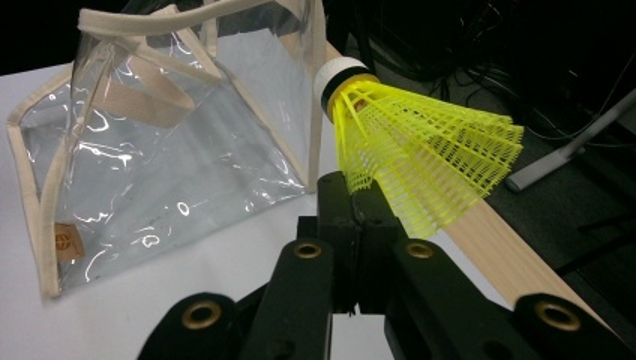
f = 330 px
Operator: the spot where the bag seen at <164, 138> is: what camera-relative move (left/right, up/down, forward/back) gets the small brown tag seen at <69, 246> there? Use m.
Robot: Right by 0.028 m / up by 0.100 m / forward by 0.103 m
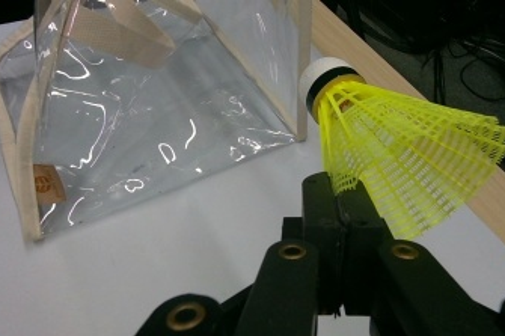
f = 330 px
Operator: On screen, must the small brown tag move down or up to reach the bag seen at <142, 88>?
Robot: Up
